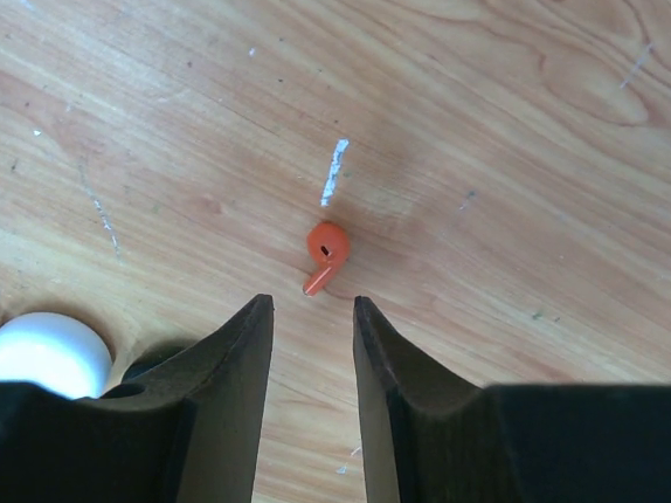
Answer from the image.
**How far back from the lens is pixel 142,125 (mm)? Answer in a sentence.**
The image puts pixel 142,125 at a depth of 155 mm.

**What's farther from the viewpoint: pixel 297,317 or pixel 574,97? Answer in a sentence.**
Out of pixel 297,317 and pixel 574,97, the one further from the camera is pixel 297,317.

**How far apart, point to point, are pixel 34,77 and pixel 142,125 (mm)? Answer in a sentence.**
Taking depth into account, pixel 34,77 and pixel 142,125 are 36 mm apart.

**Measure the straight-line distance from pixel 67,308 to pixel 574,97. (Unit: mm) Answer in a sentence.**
Going straight from pixel 67,308 to pixel 574,97 covers 214 mm.

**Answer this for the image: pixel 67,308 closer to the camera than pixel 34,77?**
no

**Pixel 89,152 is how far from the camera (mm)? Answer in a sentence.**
In camera coordinates, pixel 89,152 has a depth of 160 mm.

